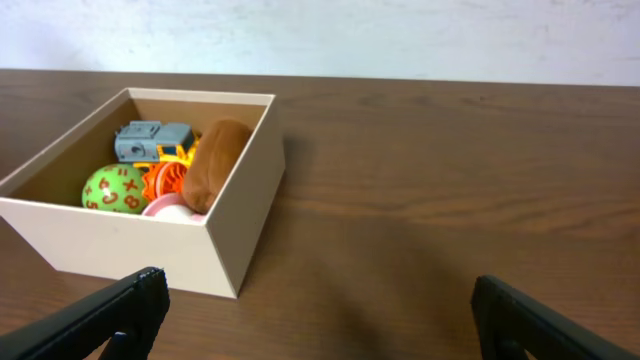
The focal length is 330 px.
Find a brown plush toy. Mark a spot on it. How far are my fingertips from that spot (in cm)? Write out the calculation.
Where the fingertips would meet: pixel (316, 297), depth: about 9.5 cm
Brown plush toy: pixel (227, 134), depth: about 32.2 cm
Ahead = object depth - fingertip depth = 32.2 - 9.5 = 22.7 cm
Right of the fingertips: about -8.9 cm
Down from the fingertips: about -7.9 cm
Total distance = sqrt(ahead^2 + right^2 + down^2) = sqrt(22.7^2 + (-8.9)^2 + (-7.9)^2) = 25.6 cm
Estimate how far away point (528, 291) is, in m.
0.284
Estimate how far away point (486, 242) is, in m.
0.325
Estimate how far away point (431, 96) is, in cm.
55.3
